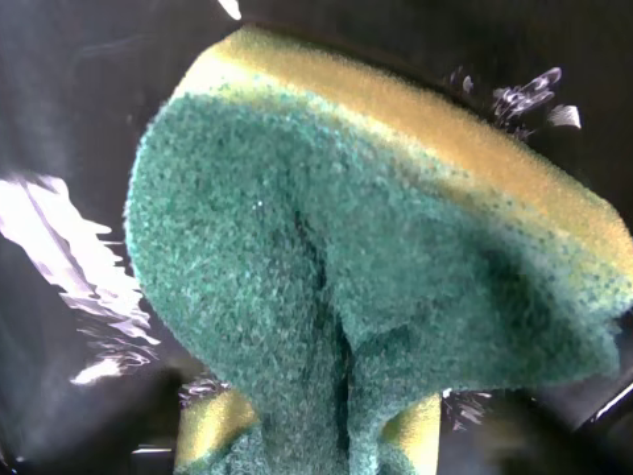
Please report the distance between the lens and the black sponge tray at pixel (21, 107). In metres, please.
about 0.082 metres
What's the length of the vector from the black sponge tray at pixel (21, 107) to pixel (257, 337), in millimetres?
about 62 millimetres
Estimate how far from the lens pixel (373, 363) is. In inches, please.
about 2.8 inches
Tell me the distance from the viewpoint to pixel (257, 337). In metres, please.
about 0.068 metres
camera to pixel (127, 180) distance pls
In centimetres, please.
about 8.8 centimetres
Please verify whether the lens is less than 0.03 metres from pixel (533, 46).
no
